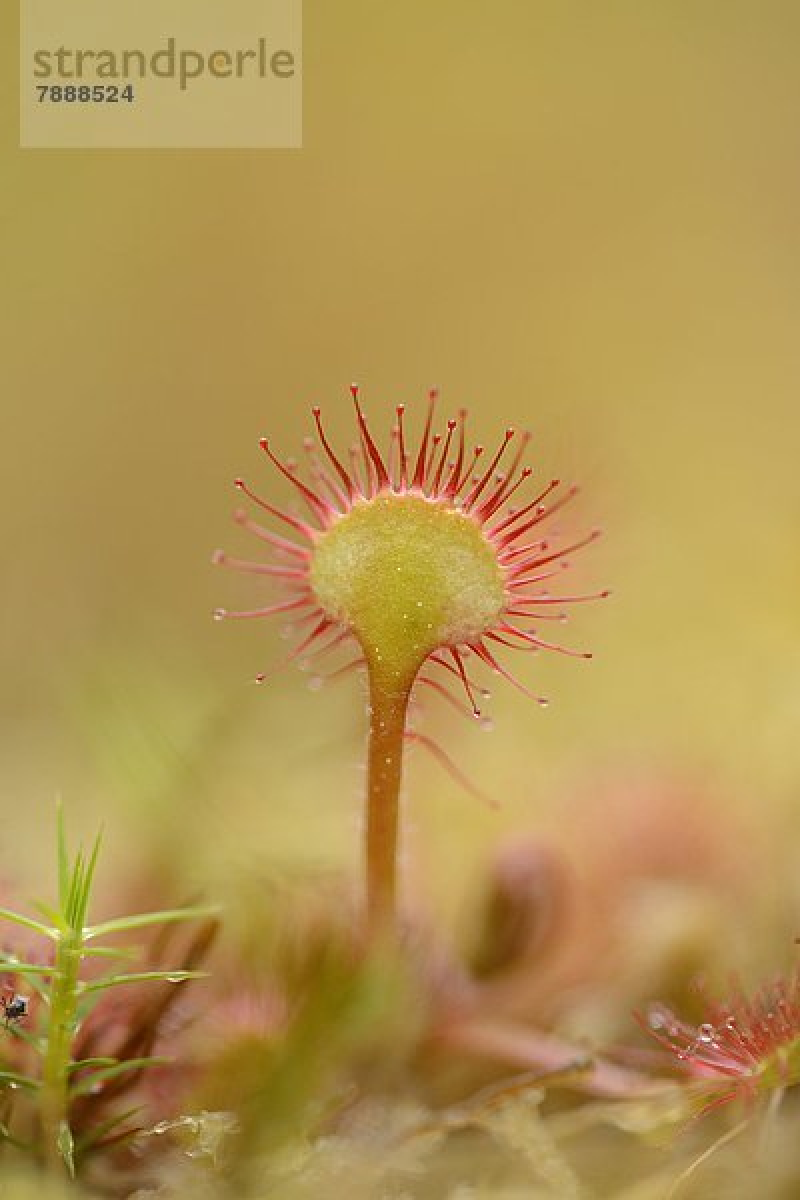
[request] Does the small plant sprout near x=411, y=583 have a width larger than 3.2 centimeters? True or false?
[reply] false
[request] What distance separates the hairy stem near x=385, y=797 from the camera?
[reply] approximately 8.8 centimeters
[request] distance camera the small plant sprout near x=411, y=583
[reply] approximately 8.5 centimeters
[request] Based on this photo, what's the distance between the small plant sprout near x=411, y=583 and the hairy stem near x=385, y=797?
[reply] approximately 0.9 centimeters
